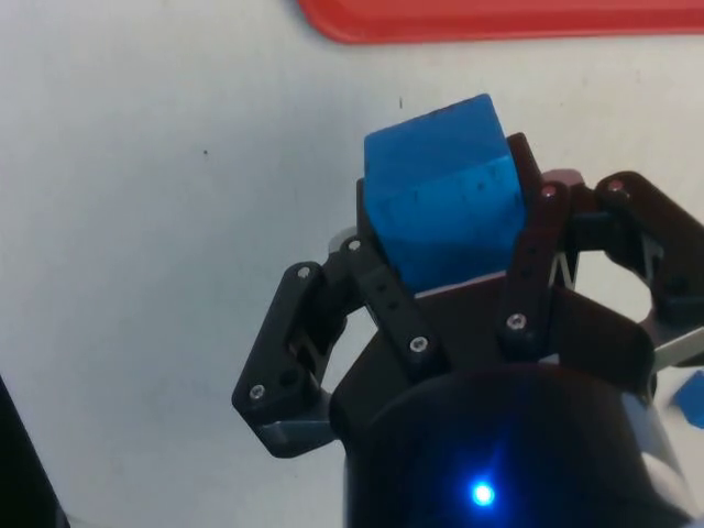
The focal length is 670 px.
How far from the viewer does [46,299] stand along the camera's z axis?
1.460 ft

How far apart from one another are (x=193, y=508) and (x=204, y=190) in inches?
11.98

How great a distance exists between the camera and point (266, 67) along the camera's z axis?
1.173ft

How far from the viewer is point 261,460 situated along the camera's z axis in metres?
0.535

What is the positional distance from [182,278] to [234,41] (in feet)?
0.520

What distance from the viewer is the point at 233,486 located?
0.554 m

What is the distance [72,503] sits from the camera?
22.32 inches

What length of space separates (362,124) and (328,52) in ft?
0.144

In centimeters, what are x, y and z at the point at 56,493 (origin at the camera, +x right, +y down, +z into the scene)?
(-24.7, 18.0, 55.9)

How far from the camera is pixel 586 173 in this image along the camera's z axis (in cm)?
39.1

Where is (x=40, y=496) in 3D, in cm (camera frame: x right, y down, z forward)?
(-26.0, 18.3, 55.9)

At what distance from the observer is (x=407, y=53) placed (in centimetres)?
35.0

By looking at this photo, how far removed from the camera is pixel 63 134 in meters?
0.379

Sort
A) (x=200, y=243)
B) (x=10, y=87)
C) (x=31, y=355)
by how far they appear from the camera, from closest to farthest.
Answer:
(x=10, y=87) < (x=200, y=243) < (x=31, y=355)

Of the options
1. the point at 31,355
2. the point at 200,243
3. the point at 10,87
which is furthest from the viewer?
the point at 31,355

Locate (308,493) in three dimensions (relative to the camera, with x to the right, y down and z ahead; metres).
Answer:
(-0.038, 0.181, 0.558)

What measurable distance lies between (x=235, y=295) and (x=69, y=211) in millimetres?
112

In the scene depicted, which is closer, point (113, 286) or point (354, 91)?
point (354, 91)

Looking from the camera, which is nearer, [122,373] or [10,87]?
[10,87]

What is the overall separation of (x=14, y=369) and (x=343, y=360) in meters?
0.234

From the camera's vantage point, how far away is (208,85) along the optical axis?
363mm

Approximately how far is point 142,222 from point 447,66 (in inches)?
7.99

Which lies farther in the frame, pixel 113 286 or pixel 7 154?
pixel 113 286
